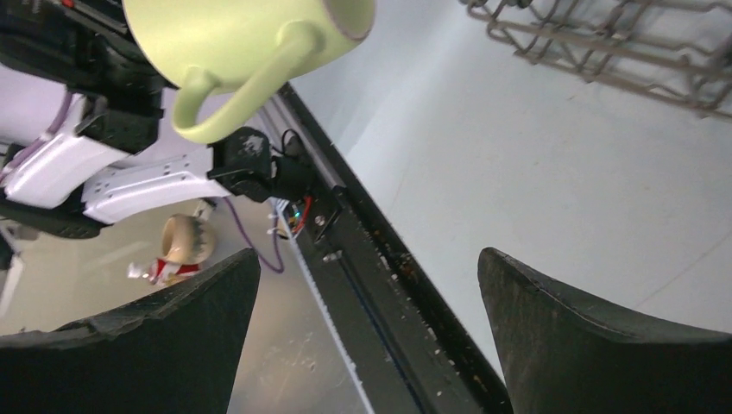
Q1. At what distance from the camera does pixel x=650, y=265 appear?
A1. Around 26.4 centimeters.

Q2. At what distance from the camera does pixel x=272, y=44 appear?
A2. Around 16.6 centimeters.

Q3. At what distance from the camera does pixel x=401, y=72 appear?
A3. Around 48.6 centimeters.

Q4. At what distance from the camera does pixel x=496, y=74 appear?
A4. Around 38.2 centimeters.

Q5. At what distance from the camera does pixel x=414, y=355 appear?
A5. Around 39.3 centimeters.

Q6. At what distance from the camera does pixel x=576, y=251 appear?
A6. Around 30.1 centimeters.

